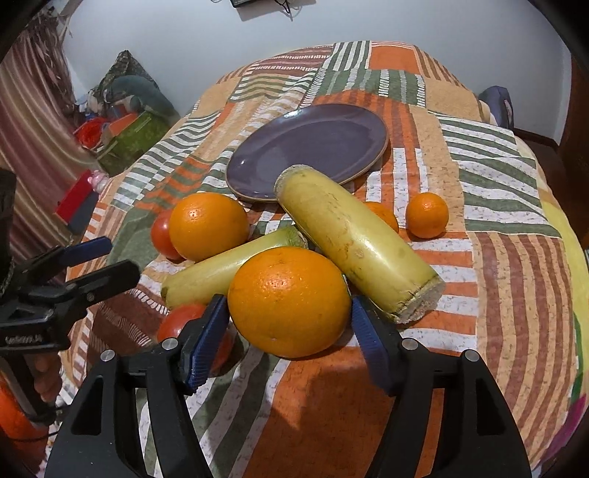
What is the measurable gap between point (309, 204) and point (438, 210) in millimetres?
92

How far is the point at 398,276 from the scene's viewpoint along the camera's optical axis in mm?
93

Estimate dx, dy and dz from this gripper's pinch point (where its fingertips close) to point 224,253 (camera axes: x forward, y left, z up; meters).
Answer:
(0.023, 0.045, 0.030)

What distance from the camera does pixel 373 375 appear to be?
72 millimetres

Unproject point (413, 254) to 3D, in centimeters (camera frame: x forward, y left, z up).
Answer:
(9.7, -6.0, -0.5)

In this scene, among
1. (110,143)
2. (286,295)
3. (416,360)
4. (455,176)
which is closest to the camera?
(416,360)

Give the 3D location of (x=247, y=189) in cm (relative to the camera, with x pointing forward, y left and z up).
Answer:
(22.5, 4.1, 5.6)

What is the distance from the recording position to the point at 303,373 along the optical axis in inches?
4.34

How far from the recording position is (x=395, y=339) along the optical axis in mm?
75

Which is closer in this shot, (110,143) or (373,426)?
(373,426)

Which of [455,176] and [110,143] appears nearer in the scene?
[455,176]

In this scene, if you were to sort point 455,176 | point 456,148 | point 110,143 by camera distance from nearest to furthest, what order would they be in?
point 455,176 → point 456,148 → point 110,143

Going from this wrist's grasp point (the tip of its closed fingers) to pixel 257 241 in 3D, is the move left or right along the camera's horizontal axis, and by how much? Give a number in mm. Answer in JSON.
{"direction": "left", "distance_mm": 21}

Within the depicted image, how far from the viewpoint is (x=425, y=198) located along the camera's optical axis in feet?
0.45

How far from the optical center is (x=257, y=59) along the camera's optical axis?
98.0 cm

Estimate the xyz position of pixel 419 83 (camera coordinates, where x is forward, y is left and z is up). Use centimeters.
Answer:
(28.4, -23.8, 29.2)

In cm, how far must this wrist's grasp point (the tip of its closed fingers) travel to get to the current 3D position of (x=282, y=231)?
4.9

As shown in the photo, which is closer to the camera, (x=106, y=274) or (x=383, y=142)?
(x=106, y=274)

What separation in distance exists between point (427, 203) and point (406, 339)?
0.334 ft

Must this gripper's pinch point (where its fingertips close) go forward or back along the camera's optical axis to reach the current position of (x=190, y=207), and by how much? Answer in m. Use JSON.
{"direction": "forward", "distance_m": 0.029}

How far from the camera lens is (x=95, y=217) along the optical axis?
31.5 cm

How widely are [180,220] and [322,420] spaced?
0.16m

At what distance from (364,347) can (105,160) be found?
1.79m

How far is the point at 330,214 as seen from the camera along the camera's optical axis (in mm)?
114

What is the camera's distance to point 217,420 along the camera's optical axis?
98 mm

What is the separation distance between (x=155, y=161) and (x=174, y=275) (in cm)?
33.2

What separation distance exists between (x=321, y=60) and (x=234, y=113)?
261 mm
